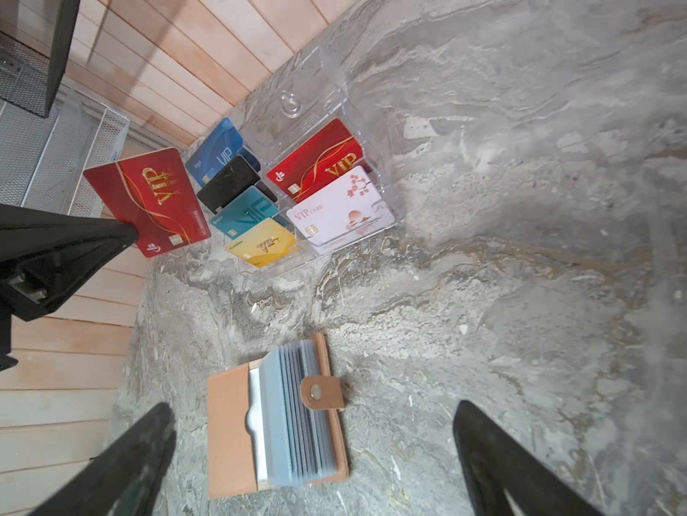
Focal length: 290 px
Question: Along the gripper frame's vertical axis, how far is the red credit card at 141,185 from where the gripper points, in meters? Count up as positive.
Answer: 0.040

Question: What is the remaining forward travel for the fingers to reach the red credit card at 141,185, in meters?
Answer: 0.125

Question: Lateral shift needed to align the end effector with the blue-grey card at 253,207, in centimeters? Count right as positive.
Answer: -5.8

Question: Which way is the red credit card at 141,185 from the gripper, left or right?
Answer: left

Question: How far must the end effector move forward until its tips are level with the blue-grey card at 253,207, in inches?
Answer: 8.9

